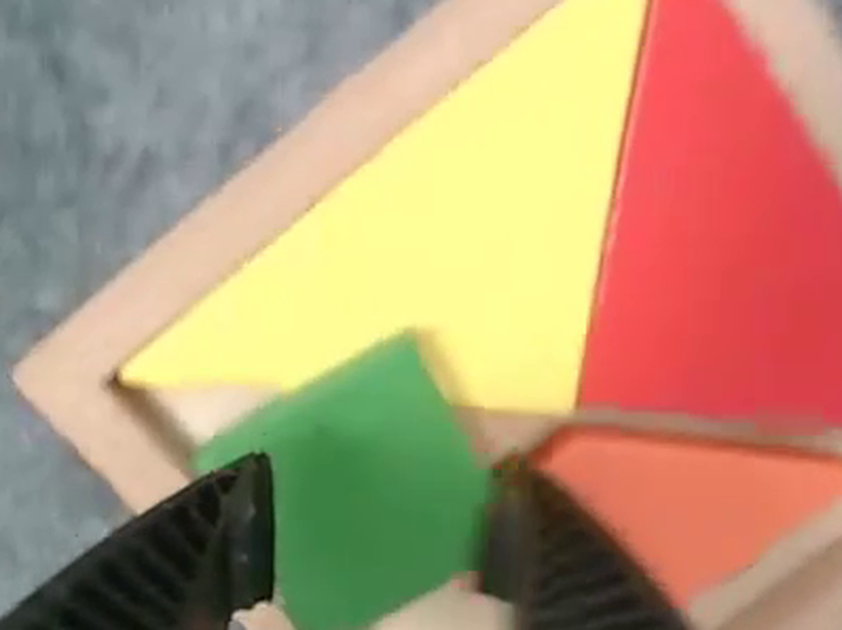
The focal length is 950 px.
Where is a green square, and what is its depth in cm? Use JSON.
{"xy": [358, 485], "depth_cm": 13.8}
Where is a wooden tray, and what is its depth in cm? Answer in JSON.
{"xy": [337, 153], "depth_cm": 13.2}
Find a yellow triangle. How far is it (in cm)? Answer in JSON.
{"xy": [485, 231], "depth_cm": 13.6}
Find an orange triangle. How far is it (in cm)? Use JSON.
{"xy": [697, 493], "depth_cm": 14.7}
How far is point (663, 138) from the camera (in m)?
0.13
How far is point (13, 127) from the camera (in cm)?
13.6
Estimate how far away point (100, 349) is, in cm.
13.6
